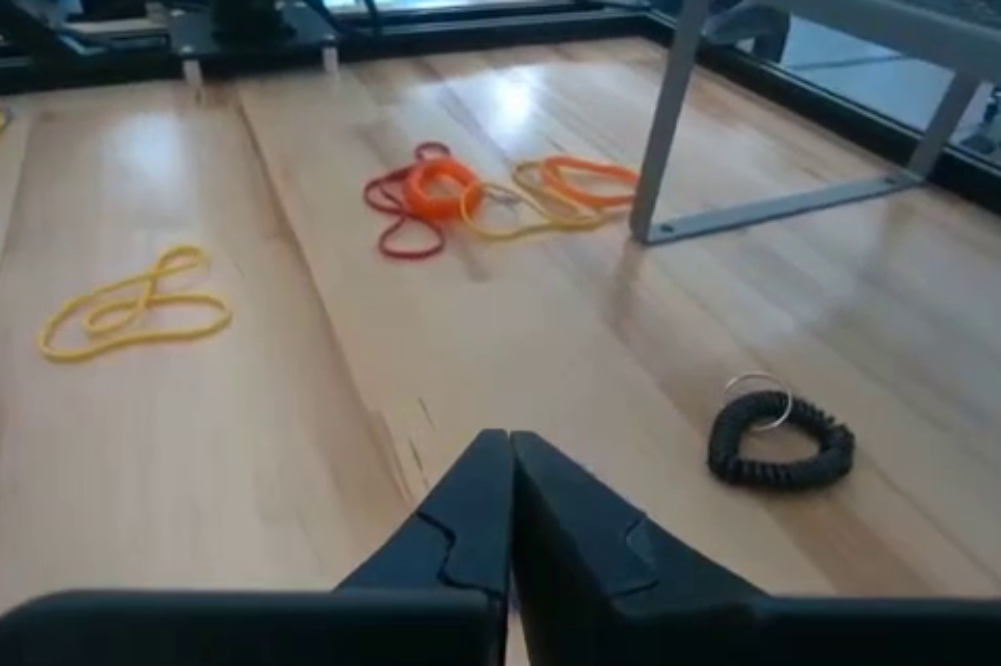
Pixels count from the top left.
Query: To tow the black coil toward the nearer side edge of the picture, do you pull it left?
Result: no
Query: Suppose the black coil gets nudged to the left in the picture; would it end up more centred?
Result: yes
